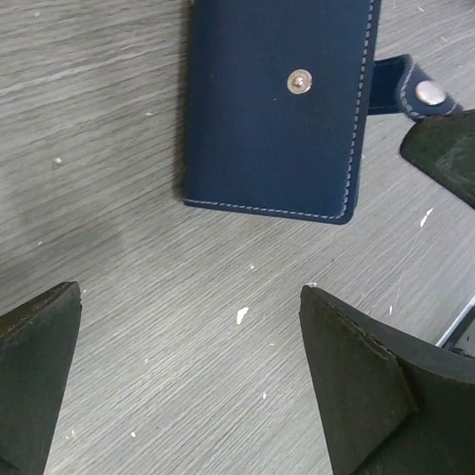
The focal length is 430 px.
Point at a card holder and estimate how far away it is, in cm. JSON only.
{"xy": [290, 83], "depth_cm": 16.3}
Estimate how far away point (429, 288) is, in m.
0.41
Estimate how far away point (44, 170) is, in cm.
15.6
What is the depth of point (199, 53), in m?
0.18
